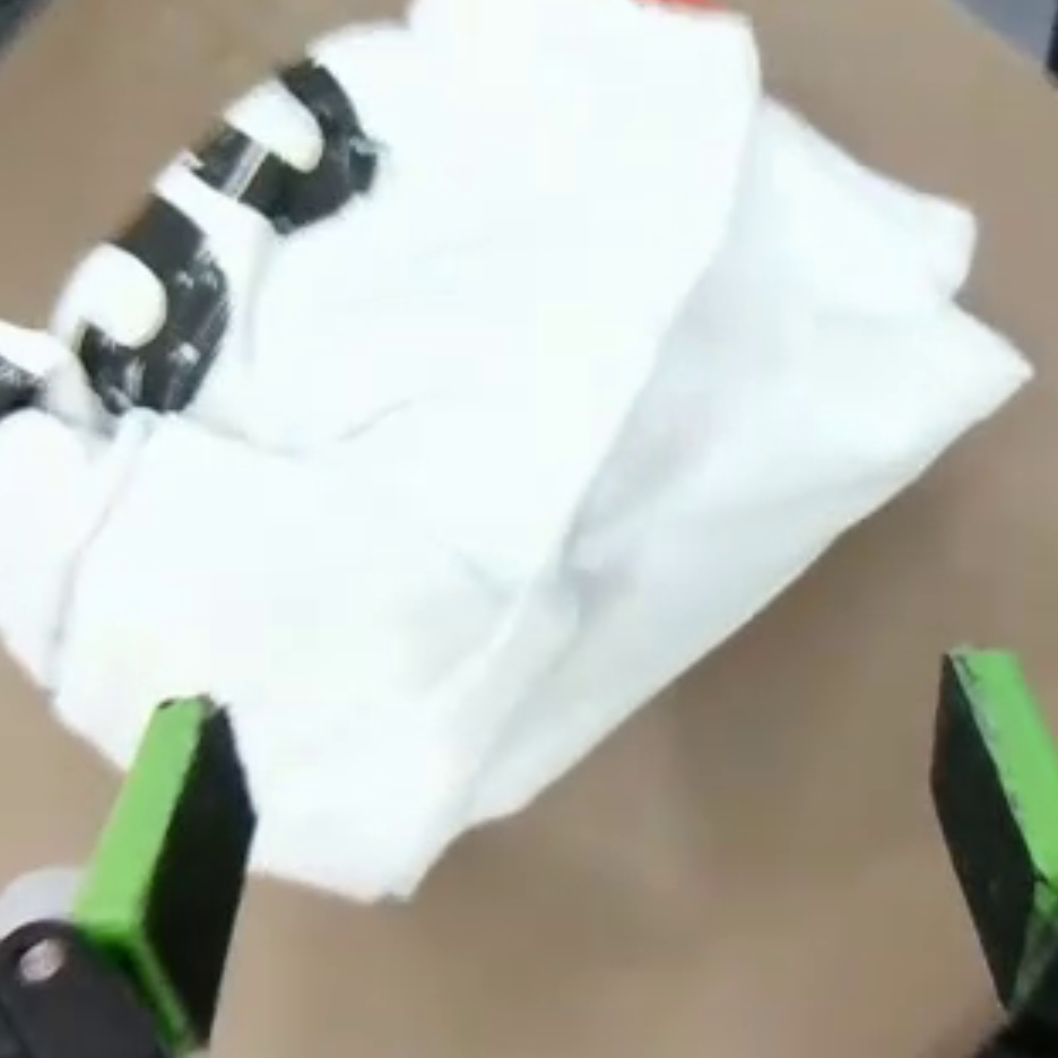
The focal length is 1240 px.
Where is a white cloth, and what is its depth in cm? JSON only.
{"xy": [483, 432], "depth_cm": 29.9}
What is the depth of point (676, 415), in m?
0.304
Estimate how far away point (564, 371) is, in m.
0.299
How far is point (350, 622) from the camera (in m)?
0.297
